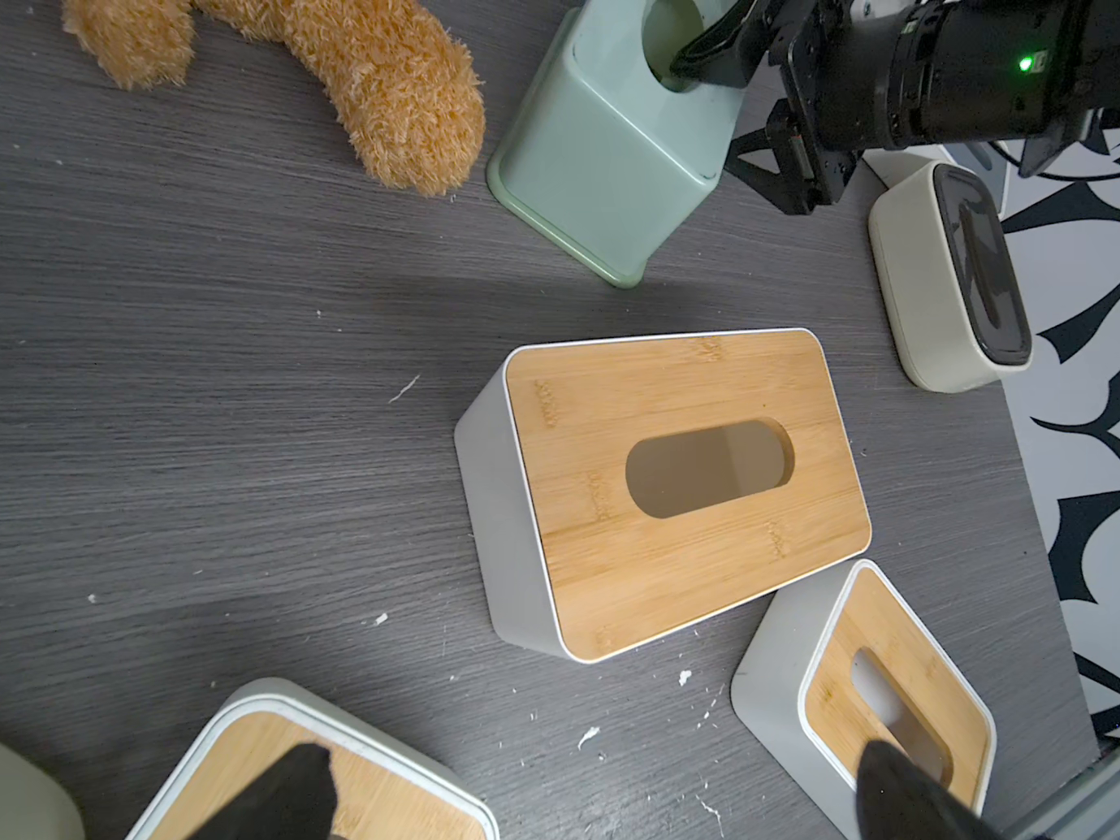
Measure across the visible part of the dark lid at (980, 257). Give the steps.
Actual size ≈ 18.9 cm
Edge pixels: (955, 166), (1010, 364)
Apparent size = √((1010 - 955)² + (364 - 166)²) = 205 px
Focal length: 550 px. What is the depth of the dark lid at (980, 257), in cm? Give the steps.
Depth = focal length × actual size / apparent size = 550 × 18.9 / 205 = 50.7 cm
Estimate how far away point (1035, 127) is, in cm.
22.9
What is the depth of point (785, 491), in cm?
29.3
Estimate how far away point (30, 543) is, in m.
0.22
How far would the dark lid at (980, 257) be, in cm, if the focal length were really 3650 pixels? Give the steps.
Depth = focal length × actual size / apparent size = 3650 × 18.9 / 205 = 336.5 cm
